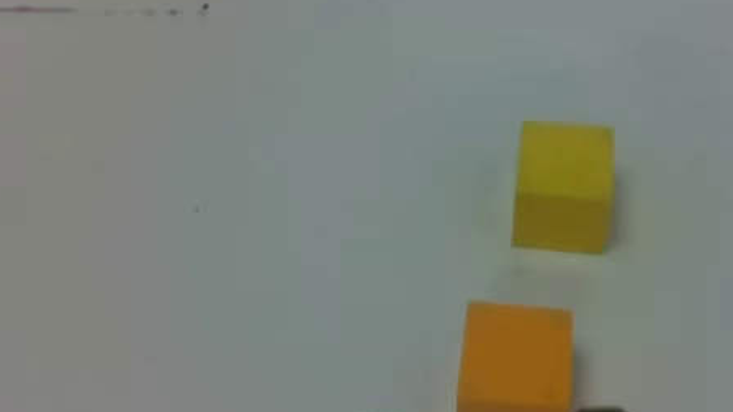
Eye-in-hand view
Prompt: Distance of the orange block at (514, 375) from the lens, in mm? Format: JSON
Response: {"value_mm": 362}

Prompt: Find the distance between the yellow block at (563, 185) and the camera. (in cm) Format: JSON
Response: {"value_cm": 41.3}

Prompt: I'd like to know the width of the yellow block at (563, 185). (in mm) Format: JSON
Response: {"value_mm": 41}

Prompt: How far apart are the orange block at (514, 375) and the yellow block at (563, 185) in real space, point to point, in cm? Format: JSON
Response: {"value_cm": 9.0}

